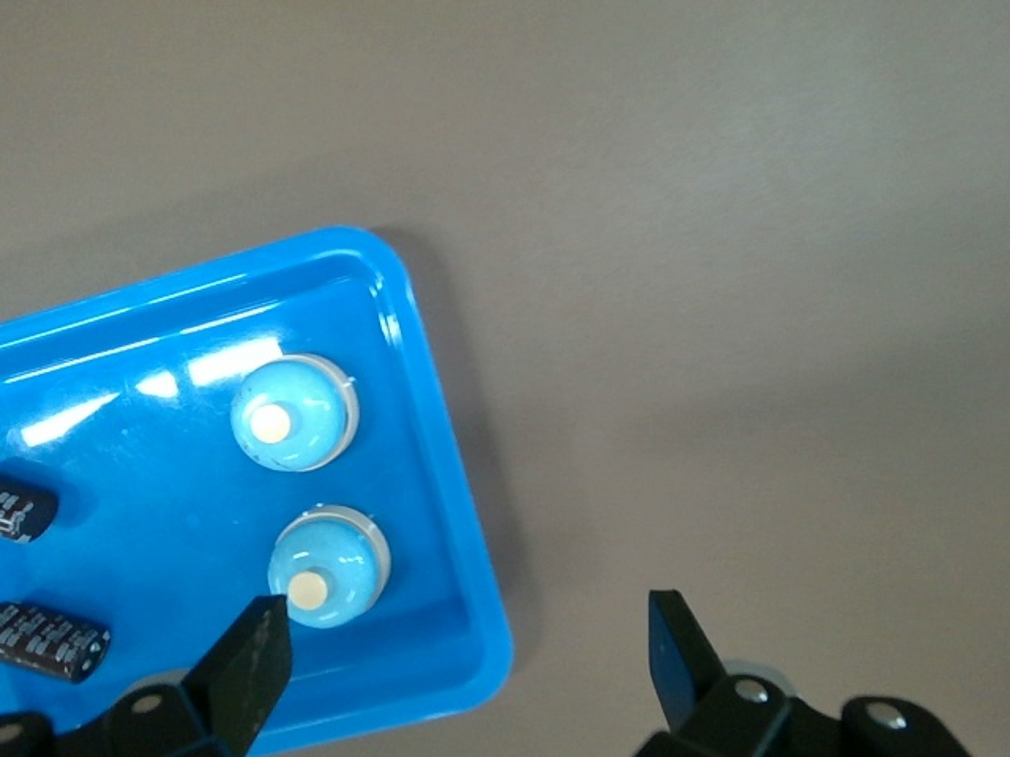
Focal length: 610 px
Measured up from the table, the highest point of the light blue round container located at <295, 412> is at 45 millimetres.
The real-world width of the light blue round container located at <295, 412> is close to 61 millimetres.
